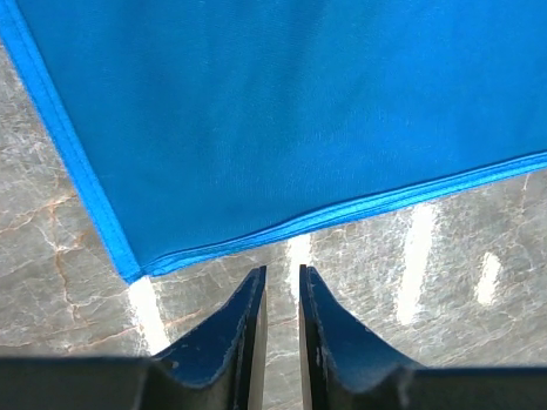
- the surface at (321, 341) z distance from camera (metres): 0.09
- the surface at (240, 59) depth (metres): 0.17
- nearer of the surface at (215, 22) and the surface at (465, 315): surface at (215, 22)
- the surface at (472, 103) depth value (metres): 0.21
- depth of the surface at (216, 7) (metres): 0.16
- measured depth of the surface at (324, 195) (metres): 0.22
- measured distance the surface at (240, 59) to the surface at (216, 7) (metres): 0.02
